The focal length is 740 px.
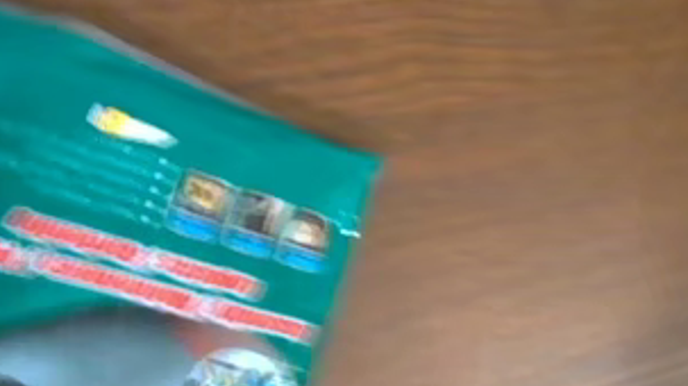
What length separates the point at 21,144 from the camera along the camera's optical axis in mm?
240

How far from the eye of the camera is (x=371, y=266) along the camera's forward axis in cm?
28.1

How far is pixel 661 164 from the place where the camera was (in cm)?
33.0

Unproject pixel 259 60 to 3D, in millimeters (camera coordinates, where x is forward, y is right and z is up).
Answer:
(278, -28, 46)

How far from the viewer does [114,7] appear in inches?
10.48

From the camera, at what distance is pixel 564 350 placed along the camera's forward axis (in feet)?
0.990

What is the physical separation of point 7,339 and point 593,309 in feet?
0.717

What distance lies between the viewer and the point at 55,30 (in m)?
0.254

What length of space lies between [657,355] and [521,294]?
8.0cm

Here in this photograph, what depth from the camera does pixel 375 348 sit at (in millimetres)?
277

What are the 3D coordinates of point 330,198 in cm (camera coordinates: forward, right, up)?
(26.6, -0.4, -0.2)

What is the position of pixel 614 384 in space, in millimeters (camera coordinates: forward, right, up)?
(307, 120, -85)

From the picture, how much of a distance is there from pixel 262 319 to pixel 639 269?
17.5 cm

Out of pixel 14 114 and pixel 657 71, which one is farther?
pixel 657 71

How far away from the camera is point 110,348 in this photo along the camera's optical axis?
0.752 feet

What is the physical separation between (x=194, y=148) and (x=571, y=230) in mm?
158

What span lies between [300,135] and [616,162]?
0.483 feet

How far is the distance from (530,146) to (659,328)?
0.106 m

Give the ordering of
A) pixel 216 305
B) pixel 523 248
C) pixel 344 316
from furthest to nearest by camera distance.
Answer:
1. pixel 523 248
2. pixel 344 316
3. pixel 216 305

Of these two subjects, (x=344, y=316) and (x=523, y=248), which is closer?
(x=344, y=316)

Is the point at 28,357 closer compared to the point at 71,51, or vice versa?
the point at 28,357

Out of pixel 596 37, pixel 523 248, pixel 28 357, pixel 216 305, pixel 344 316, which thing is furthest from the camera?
pixel 596 37

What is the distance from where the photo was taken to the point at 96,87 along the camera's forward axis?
249 mm
